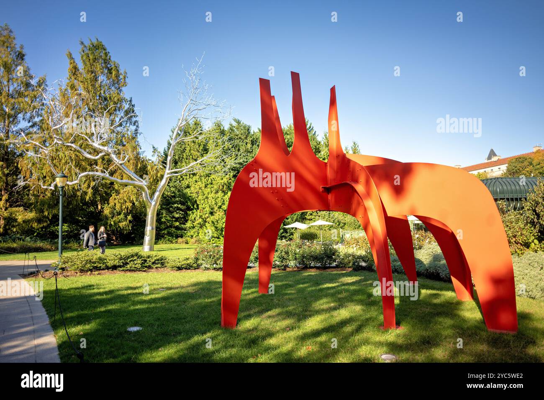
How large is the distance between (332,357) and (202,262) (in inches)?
449

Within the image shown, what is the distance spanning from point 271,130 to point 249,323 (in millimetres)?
3922

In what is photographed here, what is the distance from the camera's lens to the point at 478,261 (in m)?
5.86

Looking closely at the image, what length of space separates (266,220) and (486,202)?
3.97m

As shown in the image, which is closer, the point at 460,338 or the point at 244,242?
the point at 460,338

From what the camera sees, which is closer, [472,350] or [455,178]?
[472,350]

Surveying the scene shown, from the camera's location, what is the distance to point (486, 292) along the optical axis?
5781mm

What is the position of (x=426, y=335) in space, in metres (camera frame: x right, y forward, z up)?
(2.58, 5.78, -2.27)

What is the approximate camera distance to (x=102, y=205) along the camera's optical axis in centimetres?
2983

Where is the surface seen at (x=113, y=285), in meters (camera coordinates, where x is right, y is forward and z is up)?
(-5.14, 11.21, -2.79)

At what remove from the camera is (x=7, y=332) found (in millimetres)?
6410

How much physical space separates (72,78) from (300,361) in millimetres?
32184

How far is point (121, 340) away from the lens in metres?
5.89

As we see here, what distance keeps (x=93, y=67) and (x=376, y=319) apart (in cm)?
3167

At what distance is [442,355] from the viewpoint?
4988 mm

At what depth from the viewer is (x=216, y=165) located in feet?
87.2

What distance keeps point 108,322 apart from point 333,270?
30.7 feet

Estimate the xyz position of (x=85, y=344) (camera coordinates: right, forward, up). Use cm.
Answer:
(-306, 567, -238)

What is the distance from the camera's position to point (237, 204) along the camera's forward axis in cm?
674
